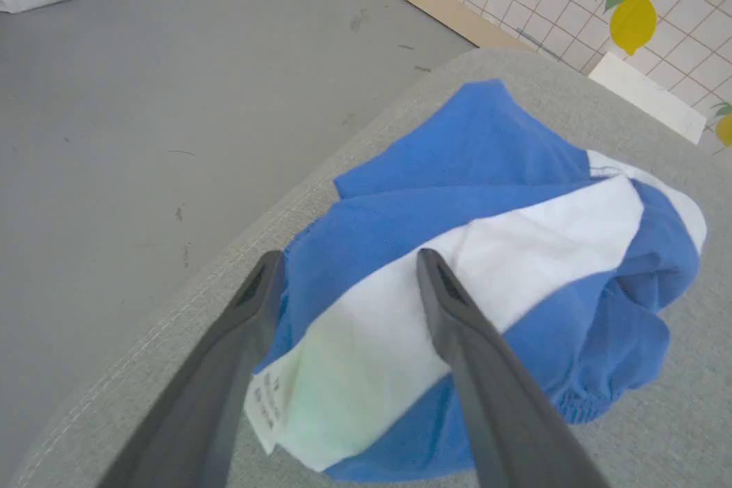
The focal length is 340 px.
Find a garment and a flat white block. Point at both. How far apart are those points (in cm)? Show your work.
Garment: at (485, 207), depth ≈ 13.3 cm
Flat white block: at (647, 96), depth ≈ 61.0 cm
Offset in the image plane ≈ 58.5 cm
Depth offset = 61.0 - 13.3 = 47.7 cm
Total distance = √(offset in the image plane² + depth offset²) = √(58.5² + 47.7²) = 75.5 cm
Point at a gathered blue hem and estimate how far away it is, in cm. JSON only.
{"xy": [578, 408], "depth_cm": 14.3}
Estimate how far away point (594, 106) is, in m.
0.28
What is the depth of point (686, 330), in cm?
18.2
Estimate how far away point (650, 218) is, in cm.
15.4
